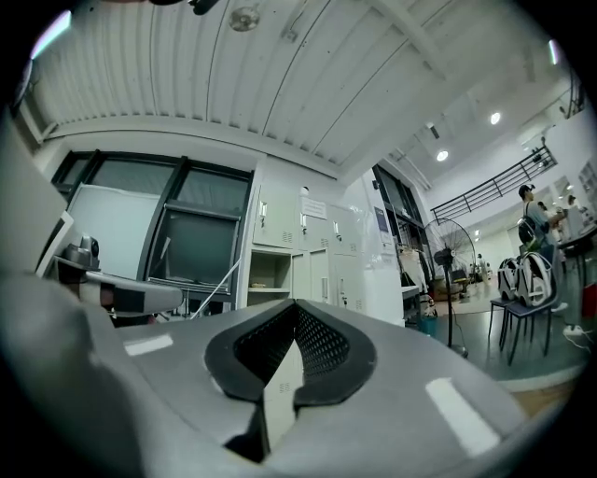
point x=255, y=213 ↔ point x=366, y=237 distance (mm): 1080
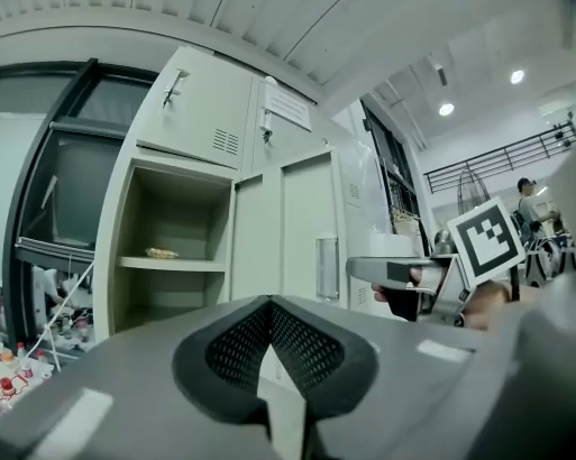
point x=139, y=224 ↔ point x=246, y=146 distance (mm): 530
